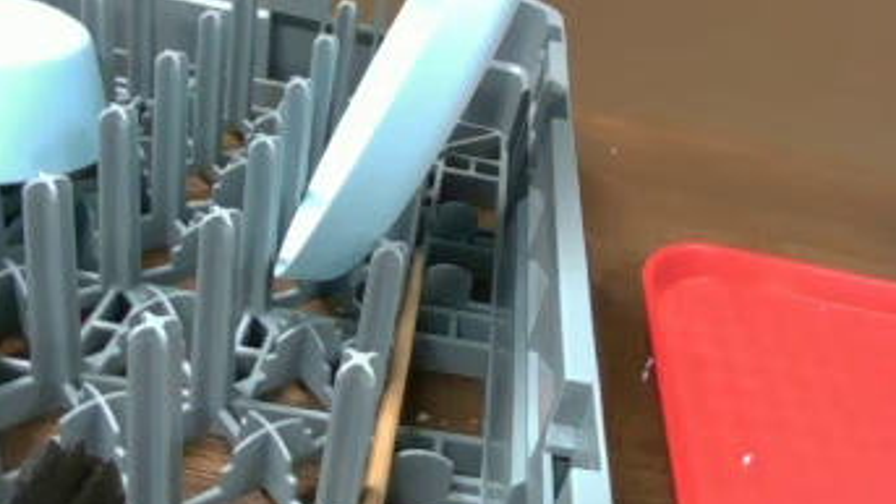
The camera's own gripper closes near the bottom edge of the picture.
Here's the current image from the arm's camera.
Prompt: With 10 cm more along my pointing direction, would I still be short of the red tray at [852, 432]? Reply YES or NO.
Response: YES

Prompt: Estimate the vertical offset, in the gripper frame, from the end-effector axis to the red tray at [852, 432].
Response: 19 cm down

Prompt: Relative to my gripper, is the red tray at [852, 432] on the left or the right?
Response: right

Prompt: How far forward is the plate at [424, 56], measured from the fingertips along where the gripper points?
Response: 16 cm

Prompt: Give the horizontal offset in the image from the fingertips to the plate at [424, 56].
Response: 3 cm left

